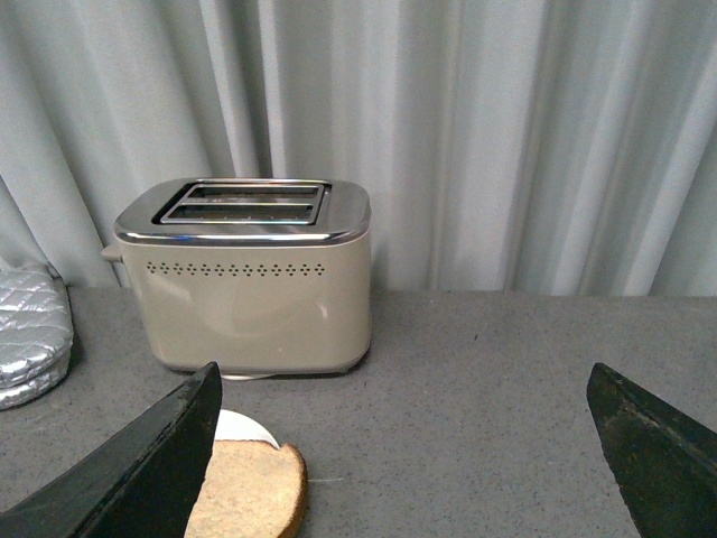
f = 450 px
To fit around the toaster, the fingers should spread 23.4 centimetres.
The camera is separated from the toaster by 41.7 centimetres.
